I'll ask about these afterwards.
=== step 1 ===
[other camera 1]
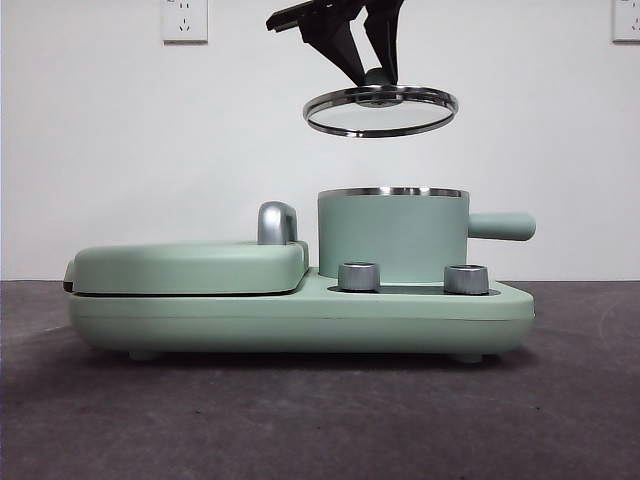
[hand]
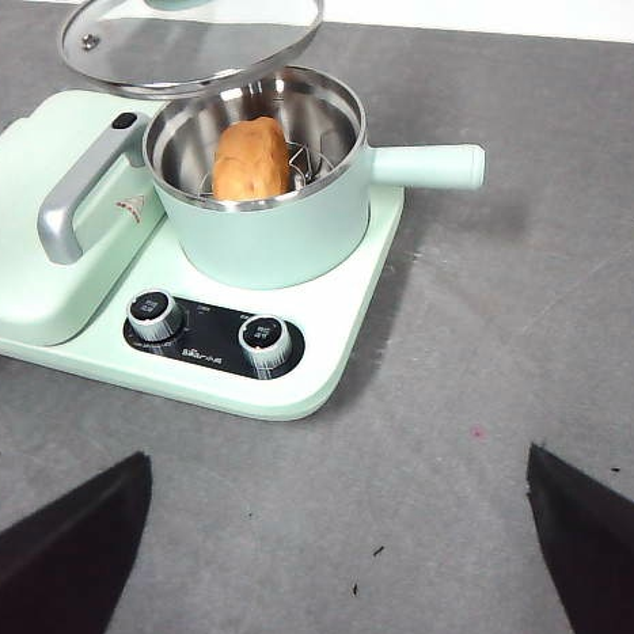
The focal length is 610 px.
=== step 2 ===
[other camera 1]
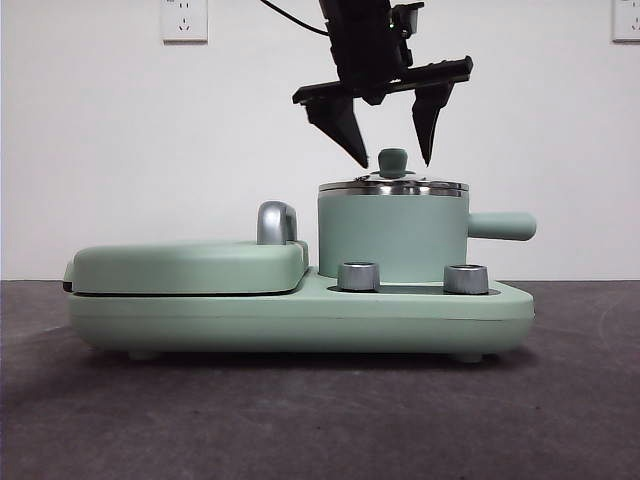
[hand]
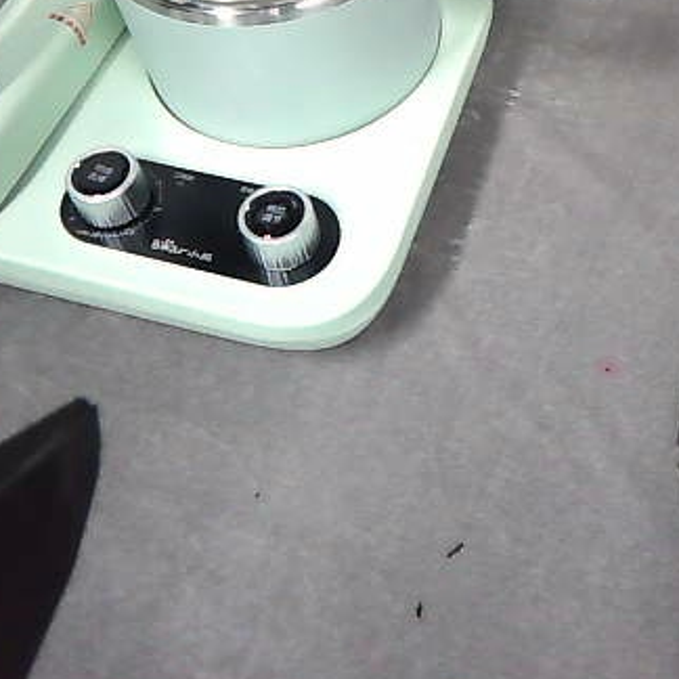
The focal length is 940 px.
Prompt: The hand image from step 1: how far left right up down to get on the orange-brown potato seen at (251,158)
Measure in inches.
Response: 2.3 inches left and 1.1 inches up.

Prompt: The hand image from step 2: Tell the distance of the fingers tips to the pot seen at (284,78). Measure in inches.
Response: That's about 12.0 inches.

